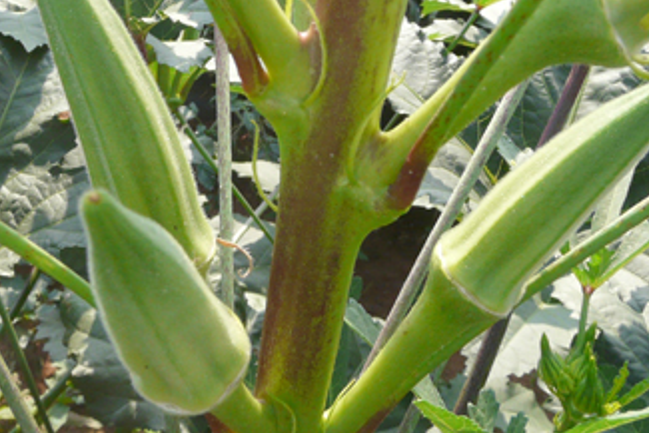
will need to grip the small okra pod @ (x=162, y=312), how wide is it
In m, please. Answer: around 0.02 meters
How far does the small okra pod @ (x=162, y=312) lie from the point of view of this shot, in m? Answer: around 0.25 meters
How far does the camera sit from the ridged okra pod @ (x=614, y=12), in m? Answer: around 0.25 meters
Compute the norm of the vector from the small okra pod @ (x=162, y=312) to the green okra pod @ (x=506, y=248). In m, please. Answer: around 0.08 meters
